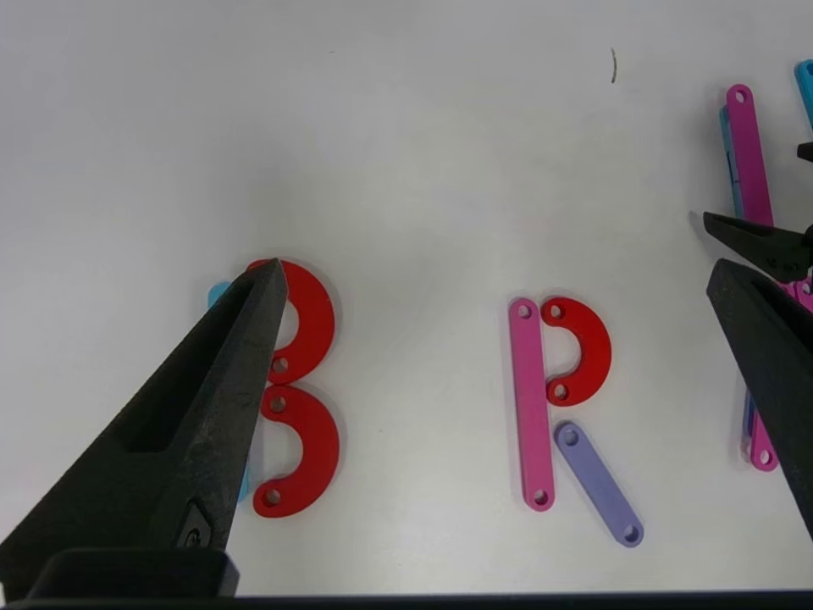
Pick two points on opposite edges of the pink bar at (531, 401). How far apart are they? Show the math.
True size ≈ 13.2 cm
Edges: (523, 298), (540, 511)
Size in pixels = √((540 − 523)² + (511 − 298)²) = 214 px
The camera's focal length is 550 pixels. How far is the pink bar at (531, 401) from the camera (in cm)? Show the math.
Depth = focal length × true size ÷ size in pixels = 550 × 13.2 ÷ 214 = 33.9 cm
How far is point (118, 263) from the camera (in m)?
0.309
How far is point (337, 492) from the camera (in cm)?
31.4
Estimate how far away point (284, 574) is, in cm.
30.2
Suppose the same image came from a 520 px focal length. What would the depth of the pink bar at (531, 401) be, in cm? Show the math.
Depth = focal length × true size ÷ size in pixels = 520 × 13.2 ÷ 214 = 32.1 cm
